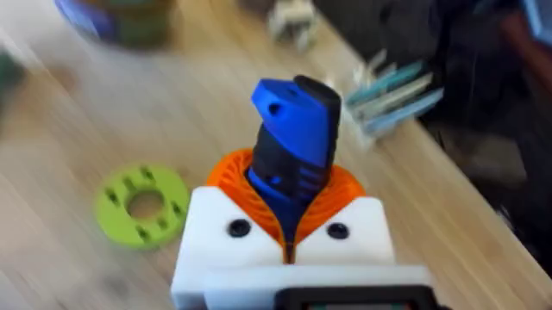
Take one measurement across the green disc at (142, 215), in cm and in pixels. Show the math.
Real span ≈ 8.5 cm
Opposite edges: (142, 165), (142, 248)
Span in the image = 248 - 165 = 83 px
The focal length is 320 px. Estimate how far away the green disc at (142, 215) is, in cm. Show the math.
Distance = focal length · real span / span in the image = 320 · 8.5 / 83 = 32.8 cm
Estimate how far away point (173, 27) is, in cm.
43.9
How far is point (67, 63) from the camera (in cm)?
36.5
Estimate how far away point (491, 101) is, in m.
2.18
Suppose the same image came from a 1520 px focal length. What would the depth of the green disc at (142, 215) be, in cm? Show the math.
Distance = focal length · real span / span in the image = 1520 · 8.5 / 83 = 155.7 cm
